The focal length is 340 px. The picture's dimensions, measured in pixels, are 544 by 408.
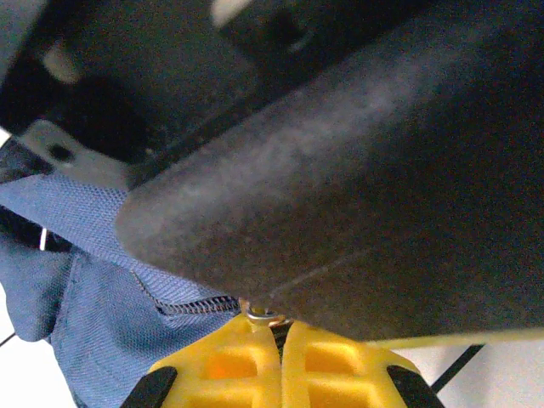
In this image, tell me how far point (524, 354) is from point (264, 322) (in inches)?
5.90

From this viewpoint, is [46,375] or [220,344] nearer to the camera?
[220,344]

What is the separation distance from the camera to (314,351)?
0.071 metres

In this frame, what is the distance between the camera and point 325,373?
6.1 cm

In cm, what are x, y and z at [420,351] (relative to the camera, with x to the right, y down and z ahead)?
(7.5, 7.3, 16.9)

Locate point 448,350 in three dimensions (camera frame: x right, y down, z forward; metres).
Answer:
(0.088, 0.072, 0.166)

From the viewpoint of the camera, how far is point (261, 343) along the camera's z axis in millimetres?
72

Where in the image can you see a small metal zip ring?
(263, 314)

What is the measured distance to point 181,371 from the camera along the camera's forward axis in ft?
0.205

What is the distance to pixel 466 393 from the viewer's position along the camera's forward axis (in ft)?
0.509

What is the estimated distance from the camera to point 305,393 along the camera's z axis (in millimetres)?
55

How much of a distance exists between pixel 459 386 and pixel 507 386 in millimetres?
20

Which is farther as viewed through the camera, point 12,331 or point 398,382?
point 12,331

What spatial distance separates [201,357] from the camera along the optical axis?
0.068 metres

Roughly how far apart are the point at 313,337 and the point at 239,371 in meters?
0.018

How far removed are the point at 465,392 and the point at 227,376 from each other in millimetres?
140

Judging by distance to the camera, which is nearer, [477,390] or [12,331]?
[477,390]

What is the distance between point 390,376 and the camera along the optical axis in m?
0.059
